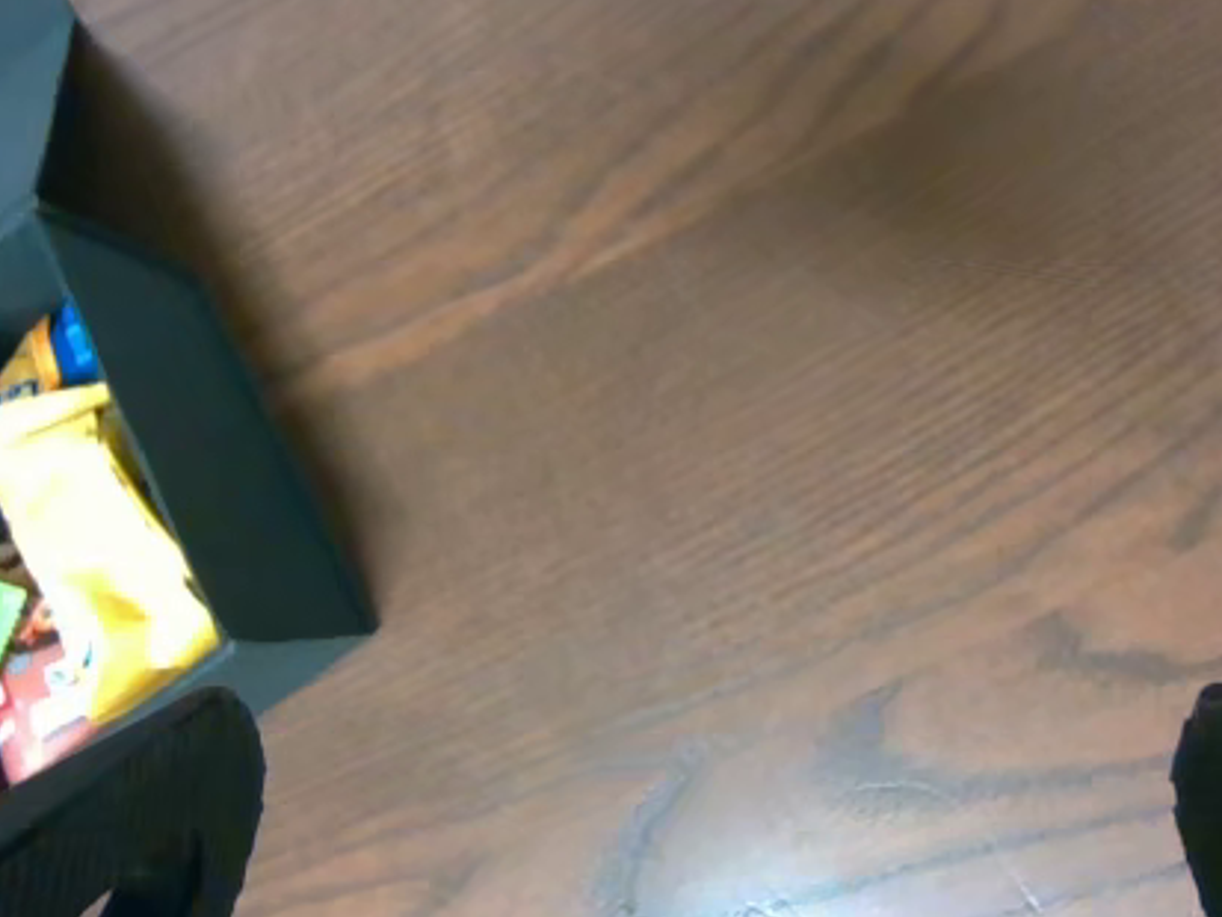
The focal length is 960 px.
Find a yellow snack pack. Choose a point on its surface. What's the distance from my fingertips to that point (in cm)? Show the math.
Where the fingertips would meet: pixel (702, 762), depth ≈ 9.5 cm
Yellow snack pack: pixel (99, 548), depth ≈ 30.9 cm
Ahead = object depth - fingertip depth = 30.9 - 9.5 = 21.4 cm
Right of the fingertips ≈ -19.6 cm
Down from the fingertips ≈ 1.0 cm
Straight-line distance = √(ahead² + right² + down²) = √(21.4² + (-19.6)² + 1.0²) = 29.0 cm
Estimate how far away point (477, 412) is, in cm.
36.8
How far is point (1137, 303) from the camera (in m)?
0.318
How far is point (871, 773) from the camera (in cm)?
31.0
